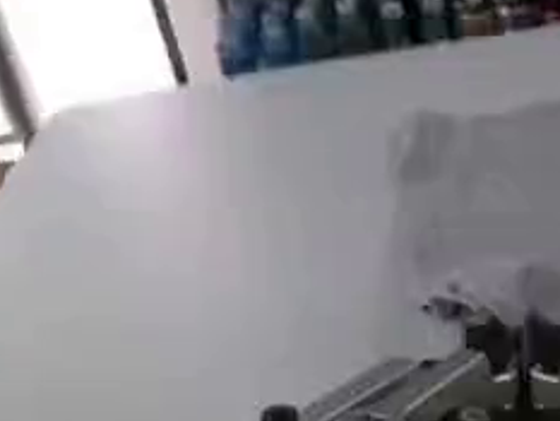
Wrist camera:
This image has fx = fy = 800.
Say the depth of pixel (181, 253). 461 mm
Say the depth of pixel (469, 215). 421 mm
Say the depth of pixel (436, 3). 1358 mm
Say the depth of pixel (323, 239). 438 mm
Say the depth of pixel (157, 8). 1310 mm
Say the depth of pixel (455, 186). 449 mm
